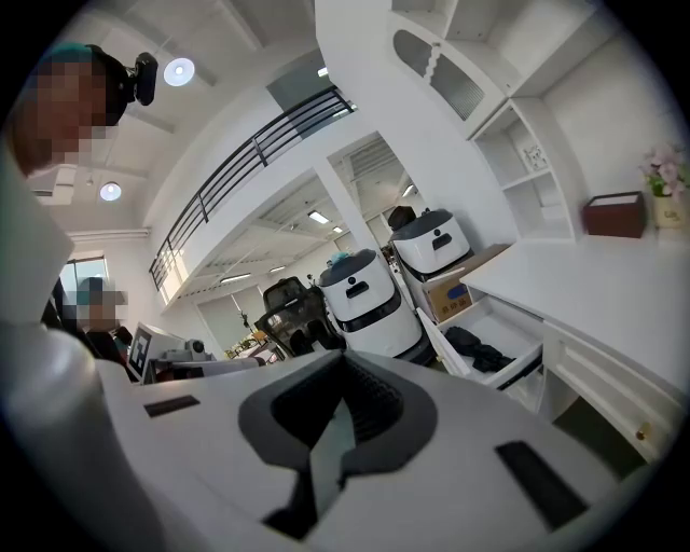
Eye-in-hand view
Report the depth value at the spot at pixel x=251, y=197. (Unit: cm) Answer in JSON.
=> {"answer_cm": 195.2}
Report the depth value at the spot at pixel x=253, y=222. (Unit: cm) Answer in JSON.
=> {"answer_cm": 251.1}
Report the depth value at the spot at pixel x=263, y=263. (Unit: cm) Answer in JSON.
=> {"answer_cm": 479.8}
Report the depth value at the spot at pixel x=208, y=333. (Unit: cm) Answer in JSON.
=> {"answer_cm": 383.3}
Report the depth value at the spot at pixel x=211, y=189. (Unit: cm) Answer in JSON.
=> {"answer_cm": 219.3}
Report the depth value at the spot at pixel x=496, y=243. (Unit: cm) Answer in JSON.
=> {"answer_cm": 90.8}
